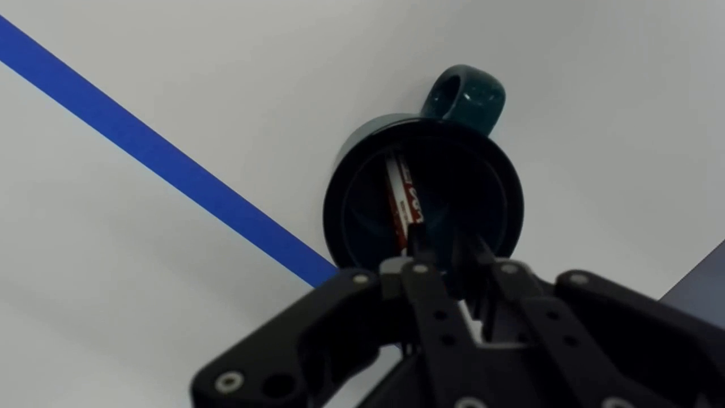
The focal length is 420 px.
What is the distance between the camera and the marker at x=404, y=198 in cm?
23.6 centimeters.
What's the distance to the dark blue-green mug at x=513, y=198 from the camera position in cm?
21.3 centimeters.
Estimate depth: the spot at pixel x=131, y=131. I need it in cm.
27.1 centimeters.
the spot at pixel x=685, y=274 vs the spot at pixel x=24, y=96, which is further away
The spot at pixel x=685, y=274.
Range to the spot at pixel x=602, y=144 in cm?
29.5 centimeters.
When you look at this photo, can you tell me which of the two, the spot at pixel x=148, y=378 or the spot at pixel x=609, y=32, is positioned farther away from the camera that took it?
The spot at pixel x=148, y=378.
